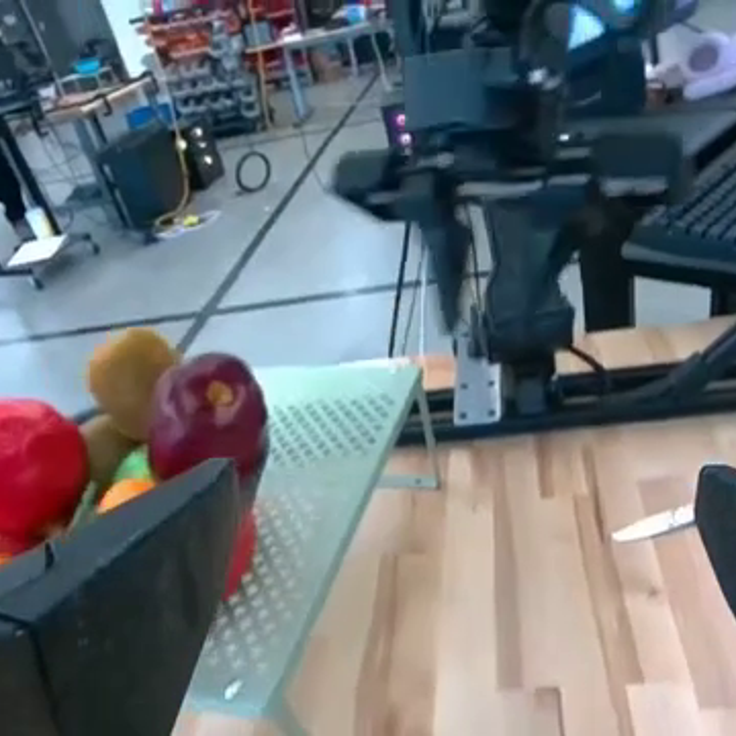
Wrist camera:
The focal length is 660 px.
Q1. Which way to the dark red apple at (207, 411) from the tool tip, left or right? Reply in plain English.
A1. I'd say left.

Q2. What's the approach distance from the fingertips to the perforated metal rack at (338, 407) (inches)? Reply in plain English.
A2. About 16.1 in, forward only.

Q3. quick check: the perforated metal rack at (338, 407) left or right of the tool tip
Reply in plain English.
A3. It's left for the perforated metal rack at (338, 407).

